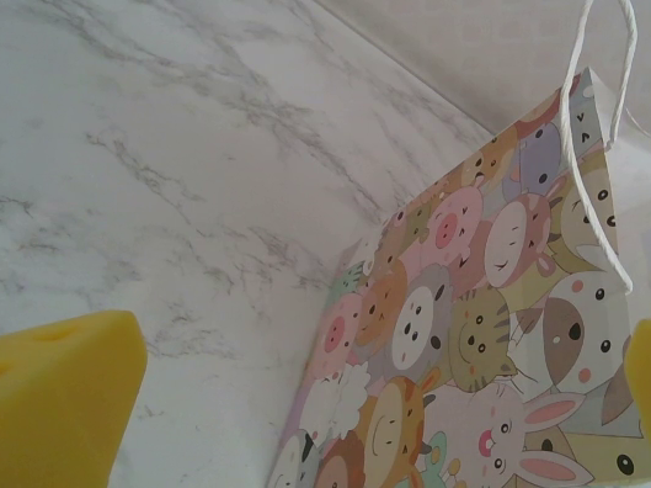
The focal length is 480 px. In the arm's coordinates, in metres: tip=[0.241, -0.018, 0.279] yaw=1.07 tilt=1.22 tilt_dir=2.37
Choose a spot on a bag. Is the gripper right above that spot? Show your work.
Bag: pixel (465, 364)
Going straight down, the gripper lands at: (110, 458)
Error right in the image ≈ 0.110 m
Error up in the image ≈ 0.034 m
Image right, in the arm's axes = (cos(yaw), sin(yaw)) = (cos(1.07), sin(1.07)) = (0.480, 0.877)
Image up, in the arm's axes = (-sin(yaw), cos(yaw)) = (-0.877, 0.480)
Move = error right * image right + error up * image up = 0.110 * (0.480, 0.877) + 0.034 * (-0.877, 0.480) = (0.023, 0.113) m
Goal = tip + move = (0.241, -0.018) + (0.023, 0.113) = (0.264, 0.095) m
Length of the move = sqrt(0.023^2 + 0.113^2) = 0.115 m
Lined up (within 0.02 m)? 0.115 >= 0.02, so no
